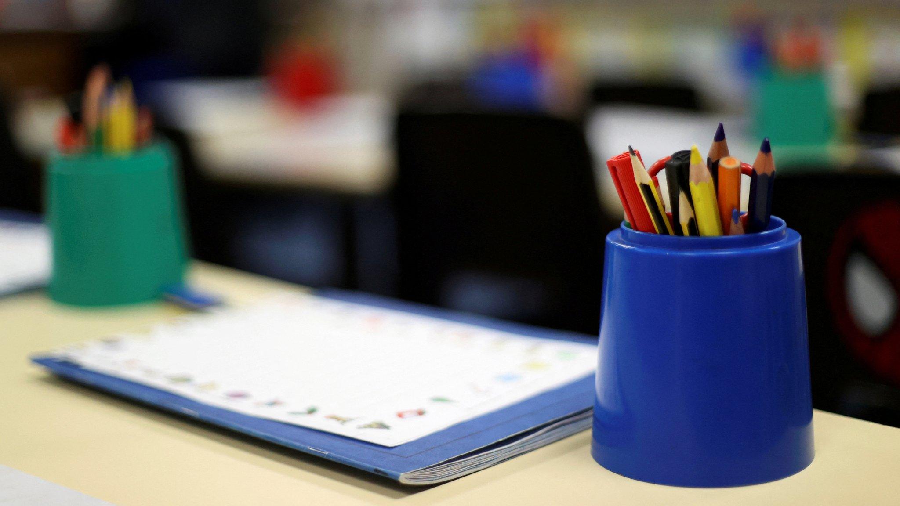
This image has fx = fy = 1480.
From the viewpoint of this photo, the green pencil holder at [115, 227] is 0.94m away.
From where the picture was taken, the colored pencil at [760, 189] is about 0.63m away.
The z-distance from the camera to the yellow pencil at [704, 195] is 0.62m.
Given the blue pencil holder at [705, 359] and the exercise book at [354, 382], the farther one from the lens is the exercise book.
